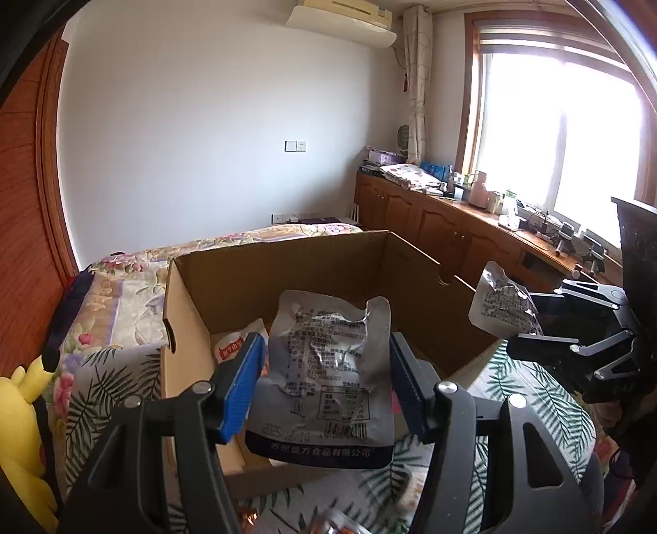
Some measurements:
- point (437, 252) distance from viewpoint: 1511 millimeters.
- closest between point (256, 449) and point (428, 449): Point (256, 449).
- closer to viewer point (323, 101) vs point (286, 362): Point (286, 362).
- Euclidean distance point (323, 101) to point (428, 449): 2125 millimeters.
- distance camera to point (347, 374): 100 millimeters.
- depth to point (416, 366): 89 millimeters.
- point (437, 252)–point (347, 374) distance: 1587 millimeters.
